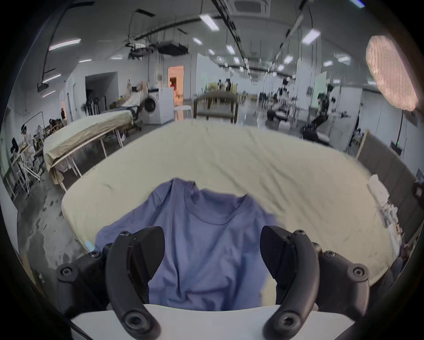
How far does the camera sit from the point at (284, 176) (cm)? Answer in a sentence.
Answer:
The camera is separated from the point at (284, 176) by 43.9 cm.
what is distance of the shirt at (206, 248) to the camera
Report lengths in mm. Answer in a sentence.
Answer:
The distance between the lens and the shirt at (206, 248) is 223 mm.
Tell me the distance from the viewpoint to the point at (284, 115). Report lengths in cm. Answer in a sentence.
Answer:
The point at (284, 115) sits 330.3 cm from the camera.
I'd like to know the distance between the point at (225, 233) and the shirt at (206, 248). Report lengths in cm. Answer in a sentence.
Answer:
The segment joining the point at (225, 233) and the shirt at (206, 248) has a length of 5.1 cm.
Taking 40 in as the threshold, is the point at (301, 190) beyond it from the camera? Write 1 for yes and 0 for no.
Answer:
0
